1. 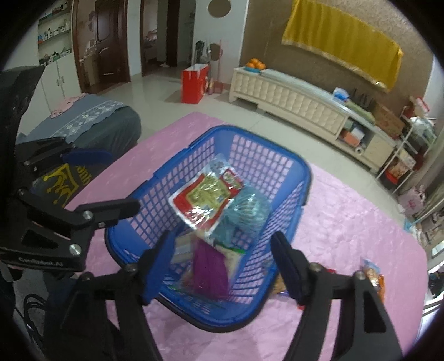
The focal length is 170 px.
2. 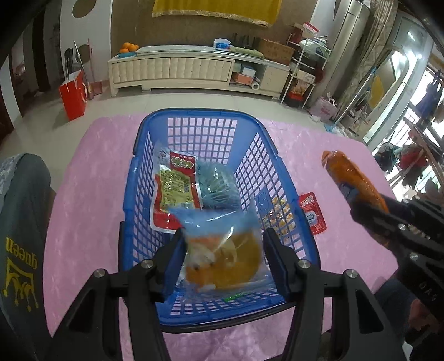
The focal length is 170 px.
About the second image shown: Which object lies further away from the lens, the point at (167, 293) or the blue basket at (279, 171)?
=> the blue basket at (279, 171)
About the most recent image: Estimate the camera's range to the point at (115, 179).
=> 28.0 centimeters
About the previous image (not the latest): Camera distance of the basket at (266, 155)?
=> 27.8 centimeters
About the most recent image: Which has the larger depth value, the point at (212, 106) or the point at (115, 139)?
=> the point at (212, 106)
